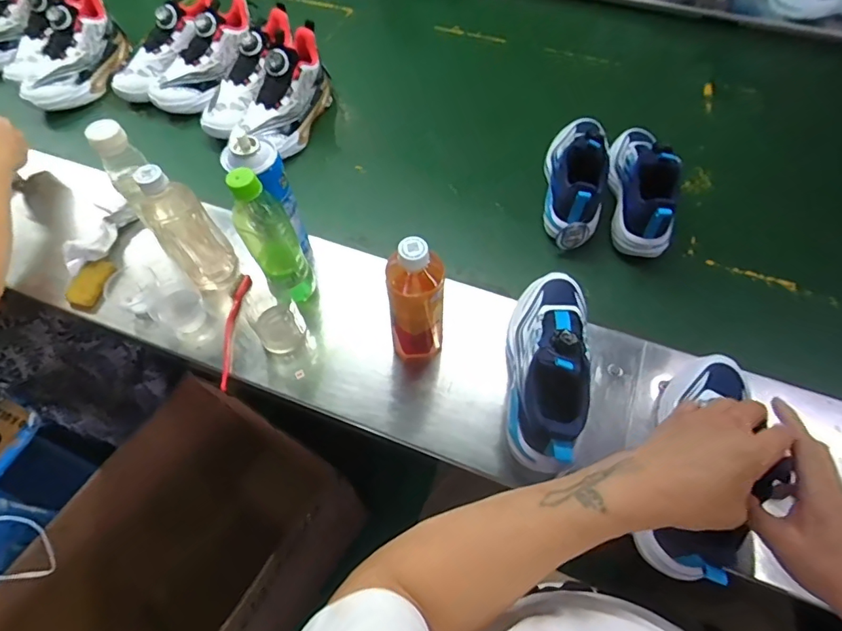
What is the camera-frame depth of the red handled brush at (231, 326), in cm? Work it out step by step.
Edges: (246, 275), (219, 389)
Physical size across the view ≈ 15.3 cm
Size in the image = √((246 - 219)² + (389 - 275)²) = 117 px
Focal length ≈ 480 px
Distance from the camera = focal length · physical size / size in the image = 480 · 15.3 / 117 = 62.8 cm
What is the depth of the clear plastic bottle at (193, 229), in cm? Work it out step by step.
Edges: (139, 167), (231, 295)
Physical size across the view ≈ 20.0 cm
Size in the image = √((231 - 139)² + (295 - 167)²) = 158 px
Distance from the camera = focal length · physical size / size in the image = 480 · 20.0 / 158 = 60.8 cm
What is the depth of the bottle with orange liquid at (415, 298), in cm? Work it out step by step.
Edges: (415, 236), (415, 360)
Physical size across the view ≈ 14.0 cm
Size in the image = 360 - 236 = 124 px
Distance from the camera = focal length · physical size / size in the image = 480 · 14.0 / 124 = 54.2 cm
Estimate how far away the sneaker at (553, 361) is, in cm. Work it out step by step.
Edges: (549, 272), (549, 473)
Physical size across the view ≈ 22.5 cm
Size in the image = 473 - 272 = 201 px
Distance from the camera = focal length · physical size / size in the image = 480 · 22.5 / 201 = 53.7 cm
